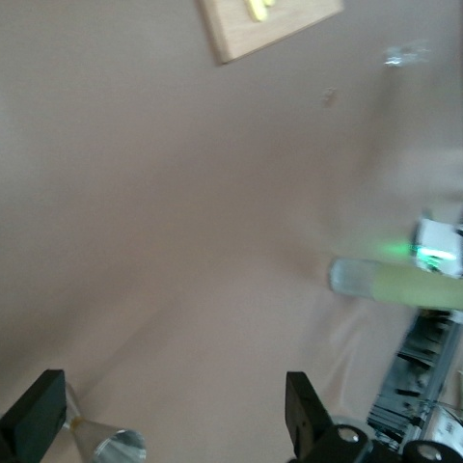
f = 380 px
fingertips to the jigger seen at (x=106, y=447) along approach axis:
10.5 cm
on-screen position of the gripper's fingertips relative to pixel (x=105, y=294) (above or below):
below
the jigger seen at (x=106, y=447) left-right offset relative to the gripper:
6.1 cm to the left
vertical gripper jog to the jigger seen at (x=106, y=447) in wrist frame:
10.6 cm down
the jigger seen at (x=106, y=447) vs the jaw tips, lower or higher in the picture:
lower
